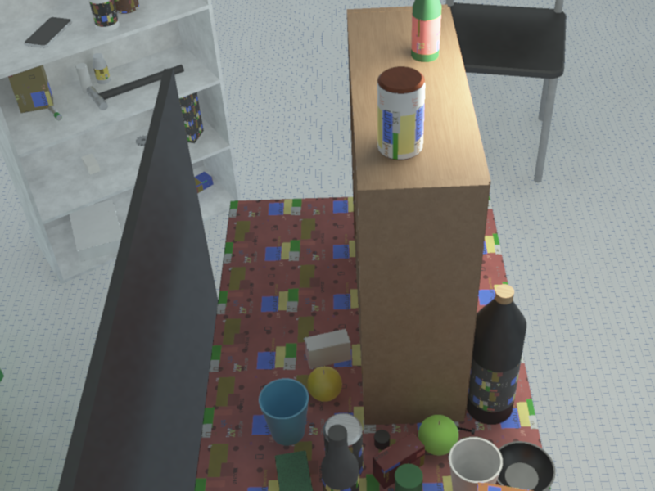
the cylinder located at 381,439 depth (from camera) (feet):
5.1
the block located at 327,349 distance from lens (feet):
5.5
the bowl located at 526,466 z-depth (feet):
5.0
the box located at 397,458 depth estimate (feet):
4.9
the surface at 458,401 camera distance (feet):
5.1
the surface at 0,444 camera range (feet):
7.8
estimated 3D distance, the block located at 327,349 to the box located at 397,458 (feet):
0.9
